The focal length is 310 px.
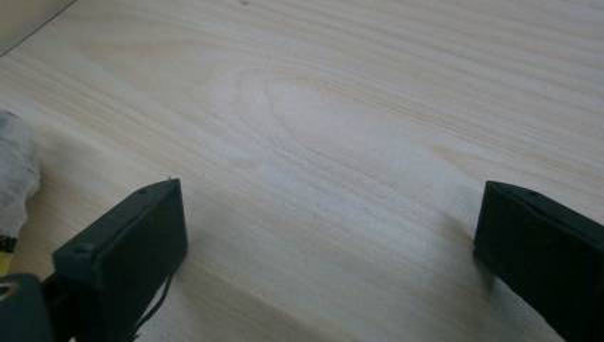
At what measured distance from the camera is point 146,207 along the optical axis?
0.068 metres

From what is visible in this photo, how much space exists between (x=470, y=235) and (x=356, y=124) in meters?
0.054

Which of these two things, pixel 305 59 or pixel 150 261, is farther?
pixel 305 59

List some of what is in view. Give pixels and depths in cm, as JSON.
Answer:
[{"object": "wad", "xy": [16, 177], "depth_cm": 8.5}]

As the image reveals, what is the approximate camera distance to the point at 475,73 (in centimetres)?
12.9

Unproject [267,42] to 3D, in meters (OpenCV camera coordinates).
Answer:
(-0.015, -0.057, 0.138)

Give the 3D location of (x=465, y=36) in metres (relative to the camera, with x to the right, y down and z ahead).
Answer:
(0.074, -0.061, 0.139)

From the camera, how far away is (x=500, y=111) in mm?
120

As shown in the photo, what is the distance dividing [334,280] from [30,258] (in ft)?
0.310

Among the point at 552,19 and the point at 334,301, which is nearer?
the point at 334,301

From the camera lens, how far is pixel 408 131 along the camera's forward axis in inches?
4.56

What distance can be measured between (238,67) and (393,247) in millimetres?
94

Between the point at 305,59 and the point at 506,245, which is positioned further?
the point at 305,59

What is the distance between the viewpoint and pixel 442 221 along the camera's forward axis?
100 mm

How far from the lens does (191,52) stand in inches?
5.34

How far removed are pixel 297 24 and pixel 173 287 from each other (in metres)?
0.120

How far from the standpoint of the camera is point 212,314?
88mm

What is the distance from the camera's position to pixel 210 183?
107 mm
